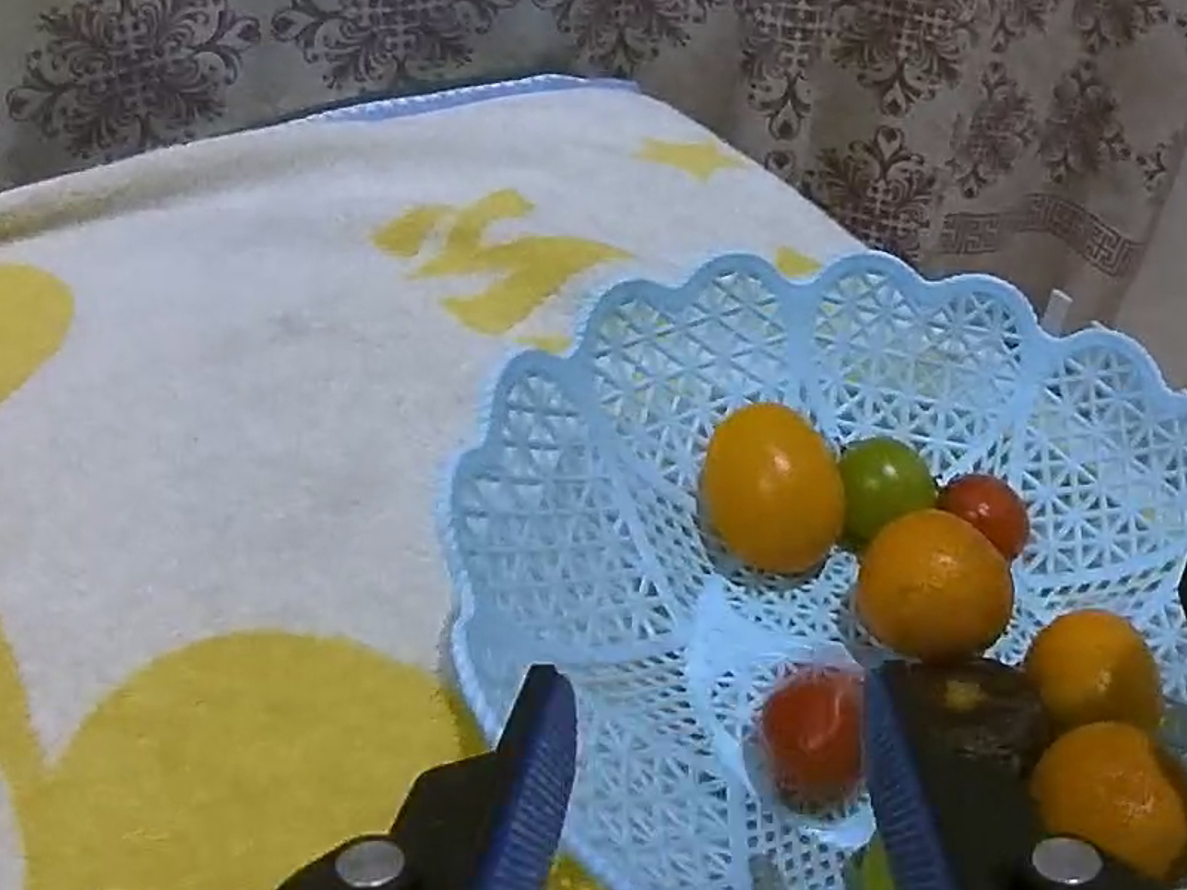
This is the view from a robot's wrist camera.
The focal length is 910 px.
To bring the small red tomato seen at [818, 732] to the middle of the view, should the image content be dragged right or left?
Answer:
left
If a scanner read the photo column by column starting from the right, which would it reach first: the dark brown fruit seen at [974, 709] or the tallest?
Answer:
the dark brown fruit
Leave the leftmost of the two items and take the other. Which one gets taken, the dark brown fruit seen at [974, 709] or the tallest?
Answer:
the dark brown fruit
